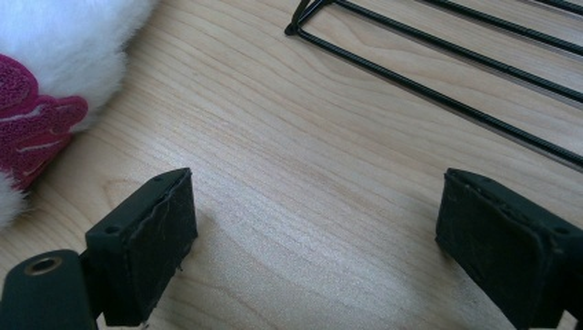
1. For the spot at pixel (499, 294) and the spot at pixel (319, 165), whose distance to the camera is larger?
the spot at pixel (319, 165)
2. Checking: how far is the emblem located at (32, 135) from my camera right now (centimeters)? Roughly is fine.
10 centimetres
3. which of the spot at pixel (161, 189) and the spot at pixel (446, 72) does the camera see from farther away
the spot at pixel (446, 72)
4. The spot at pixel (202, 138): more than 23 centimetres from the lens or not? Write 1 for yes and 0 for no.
0
